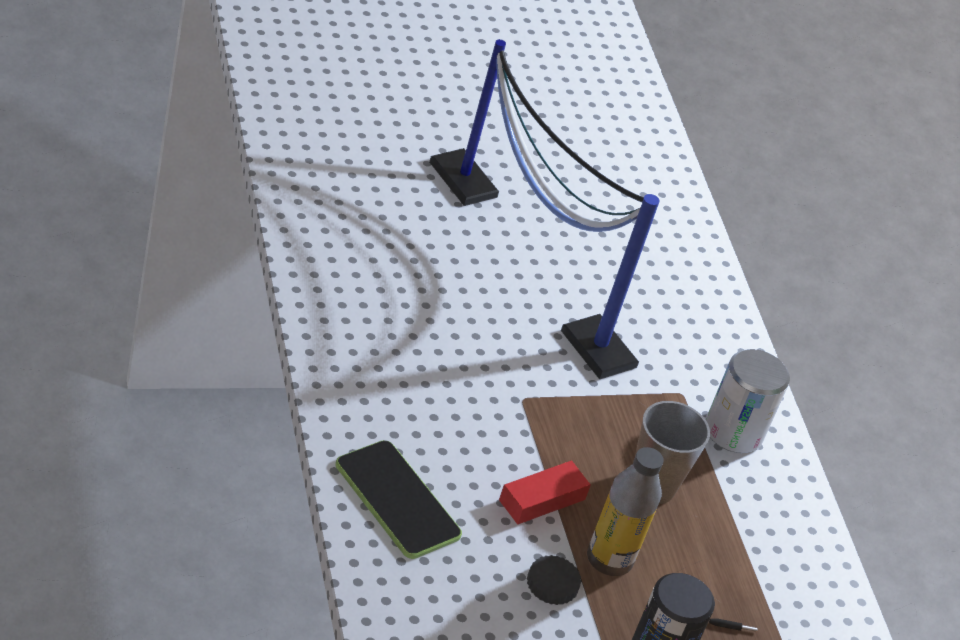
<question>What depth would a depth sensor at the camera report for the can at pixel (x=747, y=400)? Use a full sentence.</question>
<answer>From where the picture was taken, the can at pixel (x=747, y=400) is about 2.57 metres away.</answer>
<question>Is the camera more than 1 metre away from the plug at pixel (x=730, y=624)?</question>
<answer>yes</answer>
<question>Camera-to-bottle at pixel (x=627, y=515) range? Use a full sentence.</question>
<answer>As far as I can tell, the bottle at pixel (x=627, y=515) is 2.39 metres from the camera.</answer>
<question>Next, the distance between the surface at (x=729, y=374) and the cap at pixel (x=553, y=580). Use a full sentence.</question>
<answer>The distance separating the surface at (x=729, y=374) and the cap at pixel (x=553, y=580) is roughly 0.35 metres.</answer>
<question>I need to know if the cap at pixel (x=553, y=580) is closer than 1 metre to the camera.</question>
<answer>no</answer>
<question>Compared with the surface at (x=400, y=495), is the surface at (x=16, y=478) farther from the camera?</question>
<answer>yes</answer>
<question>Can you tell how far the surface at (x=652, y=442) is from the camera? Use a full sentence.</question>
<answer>The surface at (x=652, y=442) appears at a camera distance of 2.48 metres.</answer>
